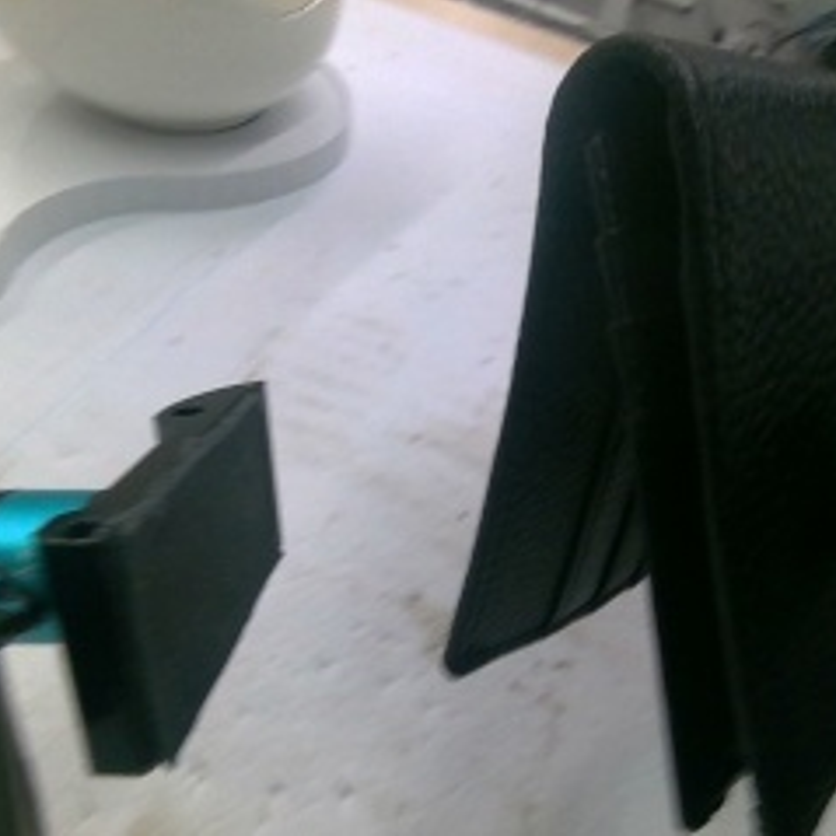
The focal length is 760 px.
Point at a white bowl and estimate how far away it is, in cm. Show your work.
Position in the image: (180, 61)
Edge pixels: (29, 62), (316, 62)
Size in pixels = 316 - 29 = 287 px
True size ≈ 10.0 cm
Distance = focal length · true size / size in pixels = 760 · 10.0 / 287 = 26.5 cm
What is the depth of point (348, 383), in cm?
24.5
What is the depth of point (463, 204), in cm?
34.0
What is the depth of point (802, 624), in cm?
9.8
